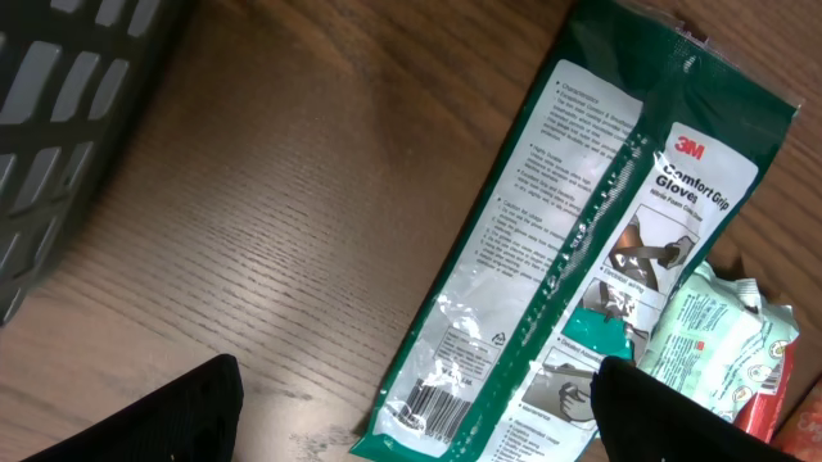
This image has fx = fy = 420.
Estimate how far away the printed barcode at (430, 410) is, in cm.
25.8
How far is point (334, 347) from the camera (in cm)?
25.1
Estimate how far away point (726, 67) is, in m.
0.217
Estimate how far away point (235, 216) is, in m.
0.228
